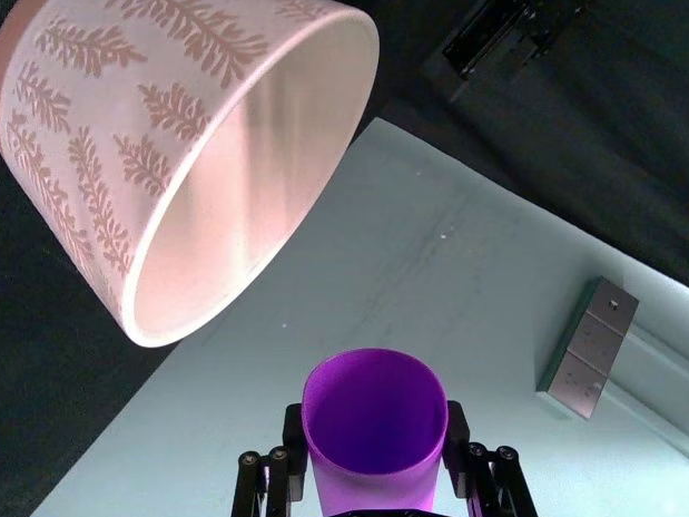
[request] Which is further off, the surface at (21, 372) or the surface at (531, 341)?
[reply] The surface at (531, 341) is further away.
[request] which is deeper the surface at (133, 176) or the surface at (563, 433)
[reply] The surface at (563, 433) is farther.
[request] Looking at this photo, what's the depth of the surface at (127, 124)? Roughly is fine.
[reply] Estimated at 10 cm.
[request] From where this photo was taken, how far away is the surface at (27, 415)? Roughly is fine.
[reply] 26 cm from the camera.
[request] Let me know whether the surface at (403, 137) is farther from the camera than 150 cm.
[reply] no
